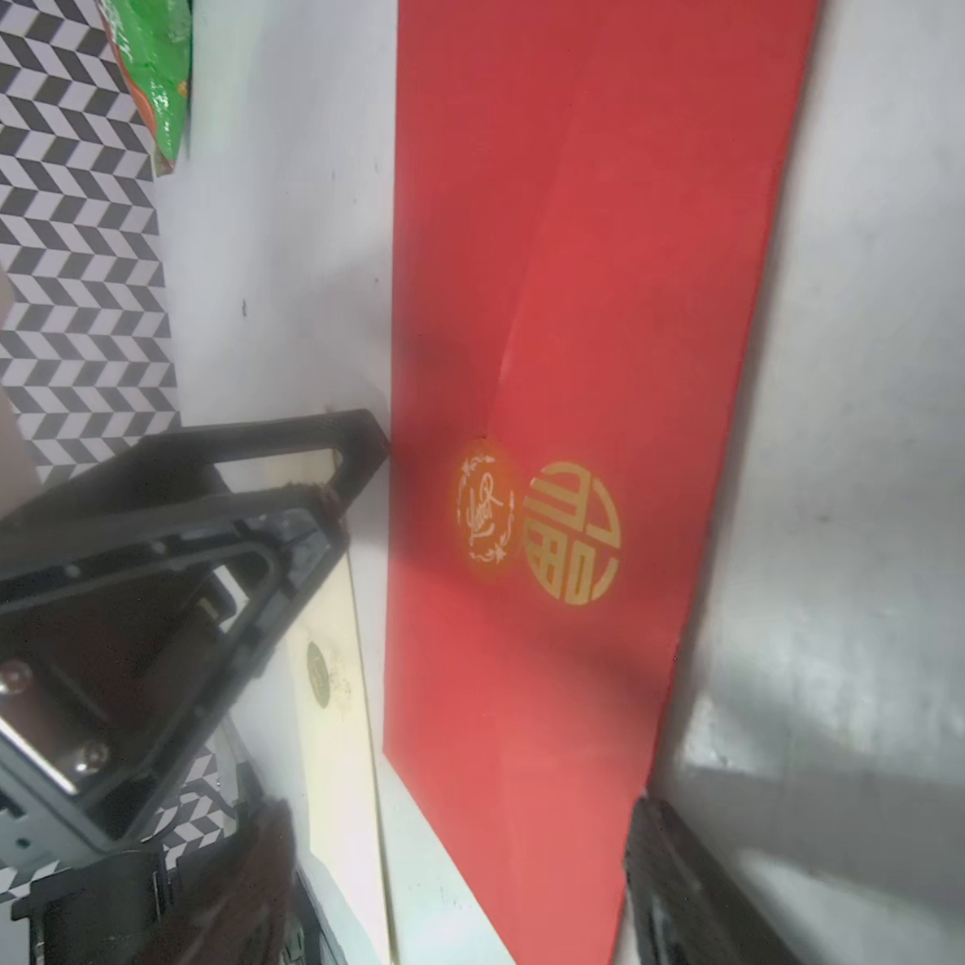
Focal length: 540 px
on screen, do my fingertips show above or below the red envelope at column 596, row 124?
below
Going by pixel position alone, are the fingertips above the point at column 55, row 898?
yes
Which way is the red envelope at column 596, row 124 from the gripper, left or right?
right
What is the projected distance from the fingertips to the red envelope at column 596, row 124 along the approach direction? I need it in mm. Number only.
43
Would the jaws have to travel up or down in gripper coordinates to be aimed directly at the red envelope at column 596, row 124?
up
